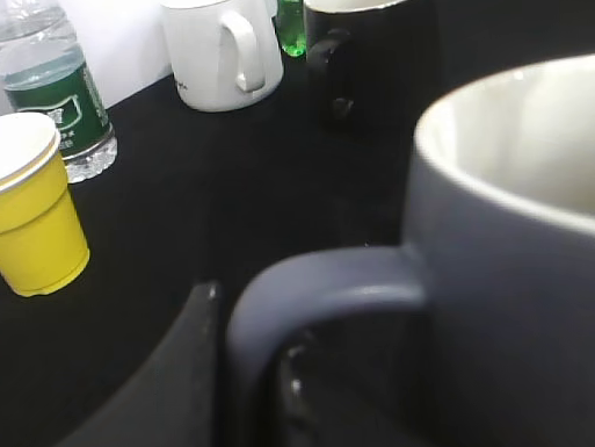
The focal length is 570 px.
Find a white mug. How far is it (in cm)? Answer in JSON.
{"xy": [218, 35], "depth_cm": 41.1}
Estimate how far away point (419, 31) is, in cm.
34.4
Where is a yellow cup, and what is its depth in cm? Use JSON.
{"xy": [12, 204], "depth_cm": 27.7}
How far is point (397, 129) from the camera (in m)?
0.36
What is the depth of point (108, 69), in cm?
48.8
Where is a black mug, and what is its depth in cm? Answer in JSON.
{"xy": [375, 30], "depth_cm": 33.6}
